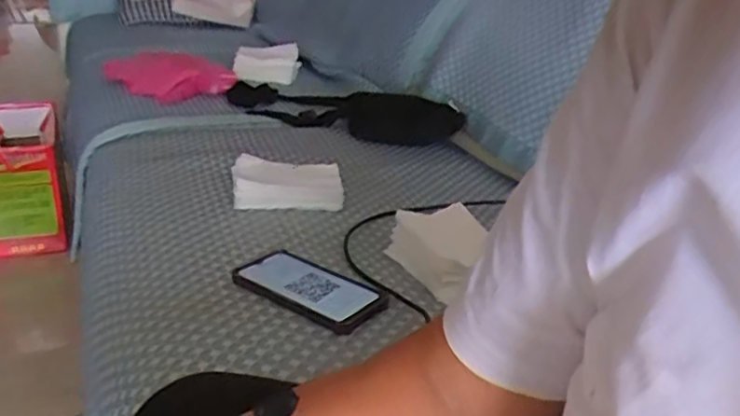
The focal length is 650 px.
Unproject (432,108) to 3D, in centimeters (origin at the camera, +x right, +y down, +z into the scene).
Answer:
(11.2, -17.7, 116.8)

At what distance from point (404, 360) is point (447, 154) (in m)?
0.786

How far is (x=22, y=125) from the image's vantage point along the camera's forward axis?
1.790 metres

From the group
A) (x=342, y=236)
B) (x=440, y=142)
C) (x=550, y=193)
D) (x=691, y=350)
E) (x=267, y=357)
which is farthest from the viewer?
(x=440, y=142)

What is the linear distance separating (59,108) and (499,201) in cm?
112.5

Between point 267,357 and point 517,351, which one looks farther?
point 267,357

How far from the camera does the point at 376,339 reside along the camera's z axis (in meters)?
0.627

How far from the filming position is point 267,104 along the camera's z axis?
136.1 cm

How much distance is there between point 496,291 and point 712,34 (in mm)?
140

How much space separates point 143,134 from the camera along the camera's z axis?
1.139 metres

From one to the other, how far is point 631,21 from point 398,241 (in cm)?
57.5

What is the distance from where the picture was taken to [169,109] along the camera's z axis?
1.270m

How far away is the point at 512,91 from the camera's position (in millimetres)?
1069

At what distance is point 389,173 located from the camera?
1044mm

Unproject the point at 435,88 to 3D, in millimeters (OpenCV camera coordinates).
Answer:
(122, -223, 1217)

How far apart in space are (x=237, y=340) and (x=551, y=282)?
0.398 m

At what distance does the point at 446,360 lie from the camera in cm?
32.7

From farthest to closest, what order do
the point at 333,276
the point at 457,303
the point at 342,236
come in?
the point at 342,236
the point at 333,276
the point at 457,303

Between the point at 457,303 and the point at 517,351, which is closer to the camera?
the point at 517,351

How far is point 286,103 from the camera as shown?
1.376 m

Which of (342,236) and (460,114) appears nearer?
(342,236)

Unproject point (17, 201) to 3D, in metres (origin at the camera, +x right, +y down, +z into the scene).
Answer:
(-0.845, -0.017, 1.567)
